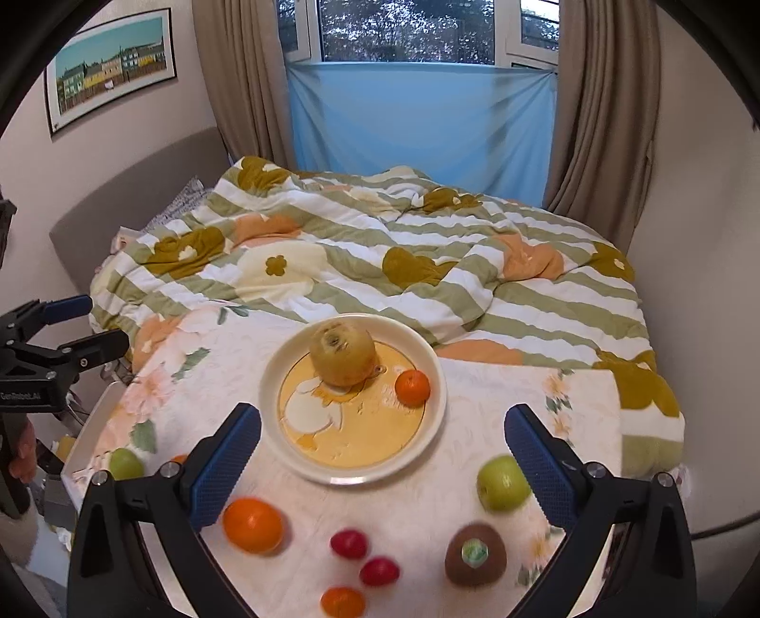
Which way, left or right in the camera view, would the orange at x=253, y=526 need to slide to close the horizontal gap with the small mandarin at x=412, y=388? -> right
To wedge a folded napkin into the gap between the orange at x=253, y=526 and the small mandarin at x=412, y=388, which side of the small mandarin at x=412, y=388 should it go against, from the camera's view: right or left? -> left
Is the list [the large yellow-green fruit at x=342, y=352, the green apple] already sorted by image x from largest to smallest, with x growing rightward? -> no
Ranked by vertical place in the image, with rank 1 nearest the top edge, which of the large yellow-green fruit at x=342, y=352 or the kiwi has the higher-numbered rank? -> the kiwi
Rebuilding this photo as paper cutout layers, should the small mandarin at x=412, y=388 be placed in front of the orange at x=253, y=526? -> no
